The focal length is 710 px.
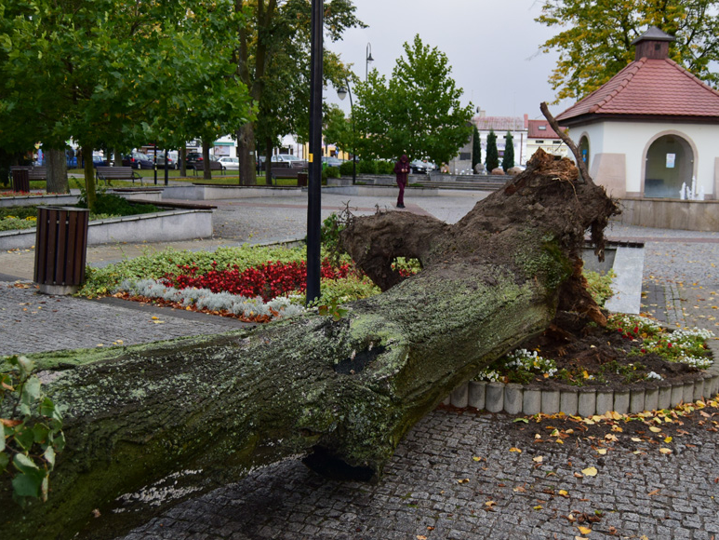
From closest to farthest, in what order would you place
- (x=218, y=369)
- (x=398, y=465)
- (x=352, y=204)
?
(x=218, y=369), (x=398, y=465), (x=352, y=204)

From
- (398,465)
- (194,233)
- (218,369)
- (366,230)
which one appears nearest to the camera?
(218,369)

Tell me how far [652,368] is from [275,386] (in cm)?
322

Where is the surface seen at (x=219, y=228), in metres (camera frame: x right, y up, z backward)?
(-3.08, 0.91, -15.64)

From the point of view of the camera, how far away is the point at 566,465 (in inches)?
153

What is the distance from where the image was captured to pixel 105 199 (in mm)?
14423

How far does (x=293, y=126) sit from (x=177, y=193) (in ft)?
24.7

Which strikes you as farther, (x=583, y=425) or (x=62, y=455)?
(x=583, y=425)

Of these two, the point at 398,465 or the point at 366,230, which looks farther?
the point at 366,230

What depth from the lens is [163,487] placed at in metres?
2.73

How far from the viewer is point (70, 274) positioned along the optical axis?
26.2ft

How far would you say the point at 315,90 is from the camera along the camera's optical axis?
243 inches

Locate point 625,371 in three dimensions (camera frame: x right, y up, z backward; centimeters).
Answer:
(191, -72, -500)

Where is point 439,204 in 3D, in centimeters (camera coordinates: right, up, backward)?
(295, 241, -2588)

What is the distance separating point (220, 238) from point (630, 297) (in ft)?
27.6

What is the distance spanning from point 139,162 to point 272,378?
172 ft

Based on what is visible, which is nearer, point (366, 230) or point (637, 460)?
point (637, 460)

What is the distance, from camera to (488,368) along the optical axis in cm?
499

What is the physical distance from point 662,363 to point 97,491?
4.16 m

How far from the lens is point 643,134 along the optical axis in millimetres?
21441

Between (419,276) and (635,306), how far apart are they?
3819mm

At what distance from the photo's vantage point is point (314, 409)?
3144 mm

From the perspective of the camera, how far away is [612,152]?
2171cm
